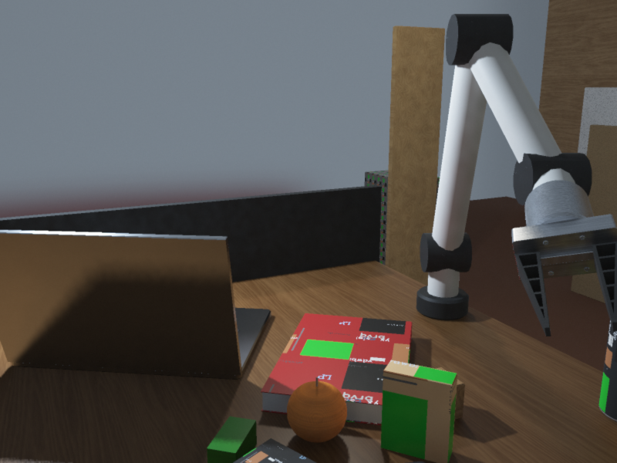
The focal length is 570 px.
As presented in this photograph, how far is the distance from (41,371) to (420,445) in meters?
0.519

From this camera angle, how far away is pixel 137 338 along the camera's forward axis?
739 mm

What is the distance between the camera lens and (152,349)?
74.5 cm

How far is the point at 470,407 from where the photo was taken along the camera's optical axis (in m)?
0.686

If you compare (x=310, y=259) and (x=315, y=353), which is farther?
(x=310, y=259)

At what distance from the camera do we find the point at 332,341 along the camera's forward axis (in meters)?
0.805

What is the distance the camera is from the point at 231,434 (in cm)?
58.5

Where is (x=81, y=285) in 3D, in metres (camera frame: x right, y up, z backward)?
(-0.284, -0.067, -0.709)

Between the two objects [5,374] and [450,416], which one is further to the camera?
[5,374]

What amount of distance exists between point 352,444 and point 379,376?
0.110m

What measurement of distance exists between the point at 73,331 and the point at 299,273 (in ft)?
1.734

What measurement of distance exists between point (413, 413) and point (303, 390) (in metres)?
0.118

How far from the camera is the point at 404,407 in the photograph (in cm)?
58.5

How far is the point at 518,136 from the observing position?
2.359 ft

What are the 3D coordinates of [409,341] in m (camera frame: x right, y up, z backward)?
(0.144, -0.156, -0.807)

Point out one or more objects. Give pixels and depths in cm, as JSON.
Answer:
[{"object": "block", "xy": [233, 441], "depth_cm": 57.4}, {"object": "laptop", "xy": [124, 304], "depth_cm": 71.6}, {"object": "box", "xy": [418, 411], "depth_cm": 58.0}, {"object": "book", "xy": [339, 362], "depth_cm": 74.4}]

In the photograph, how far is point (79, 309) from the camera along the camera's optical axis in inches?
28.66

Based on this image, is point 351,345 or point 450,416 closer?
point 450,416
